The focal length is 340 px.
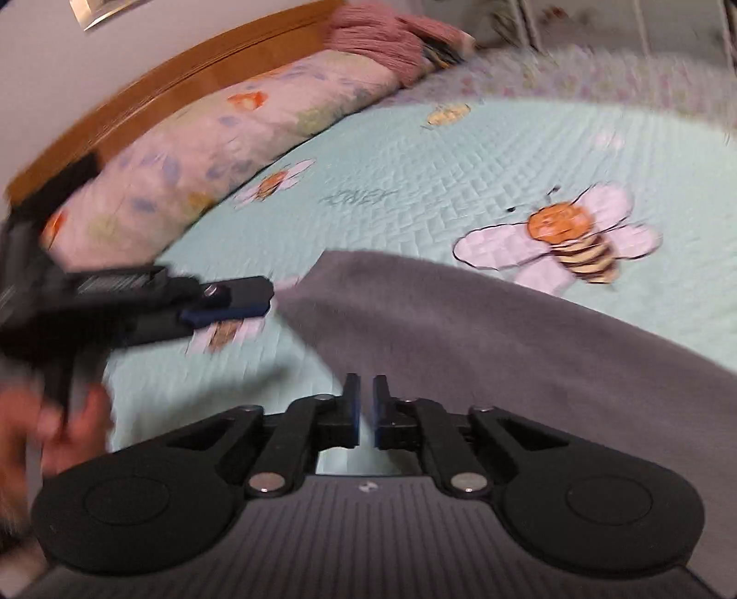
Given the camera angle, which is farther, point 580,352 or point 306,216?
point 306,216

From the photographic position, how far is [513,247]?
0.257 m

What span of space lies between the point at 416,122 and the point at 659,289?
0.549 meters

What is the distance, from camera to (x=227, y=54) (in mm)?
1027

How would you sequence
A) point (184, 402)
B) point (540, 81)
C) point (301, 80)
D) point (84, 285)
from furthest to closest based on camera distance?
1. point (301, 80)
2. point (540, 81)
3. point (184, 402)
4. point (84, 285)

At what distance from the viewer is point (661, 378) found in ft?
0.386

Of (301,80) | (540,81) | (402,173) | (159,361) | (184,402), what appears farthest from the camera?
(301,80)

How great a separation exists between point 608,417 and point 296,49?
1660 mm

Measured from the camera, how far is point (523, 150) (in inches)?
14.75

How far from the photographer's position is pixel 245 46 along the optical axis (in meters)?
1.058

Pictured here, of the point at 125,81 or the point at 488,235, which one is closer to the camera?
the point at 488,235

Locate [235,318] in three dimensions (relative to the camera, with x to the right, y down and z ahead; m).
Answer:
(-0.091, 0.011, 0.219)

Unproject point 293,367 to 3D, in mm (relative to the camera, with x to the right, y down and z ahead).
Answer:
(-59, 50, 253)

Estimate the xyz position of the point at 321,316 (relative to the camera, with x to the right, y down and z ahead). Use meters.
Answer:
(-0.039, 0.012, 0.267)

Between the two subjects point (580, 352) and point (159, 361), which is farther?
point (159, 361)

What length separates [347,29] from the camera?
3.008 ft

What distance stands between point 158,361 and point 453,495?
387 millimetres

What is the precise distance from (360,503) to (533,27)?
2.288m

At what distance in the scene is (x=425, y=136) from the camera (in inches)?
20.33

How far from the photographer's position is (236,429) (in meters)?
0.073

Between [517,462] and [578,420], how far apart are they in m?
0.097

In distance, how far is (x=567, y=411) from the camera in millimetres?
134

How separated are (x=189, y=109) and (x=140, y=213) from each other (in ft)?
1.036
